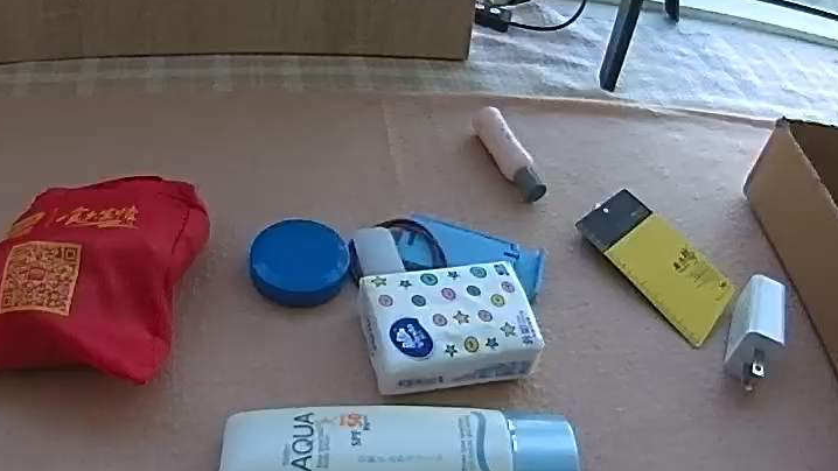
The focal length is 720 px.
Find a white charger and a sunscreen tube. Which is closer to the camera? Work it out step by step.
White charger: at (759, 322), depth ≈ 32.0 cm
Sunscreen tube: at (382, 459), depth ≈ 27.1 cm
Comparison: 27.1 < 32.0
Answer: sunscreen tube
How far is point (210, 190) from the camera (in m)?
0.404
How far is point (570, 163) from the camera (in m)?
0.444
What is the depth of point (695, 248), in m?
0.380
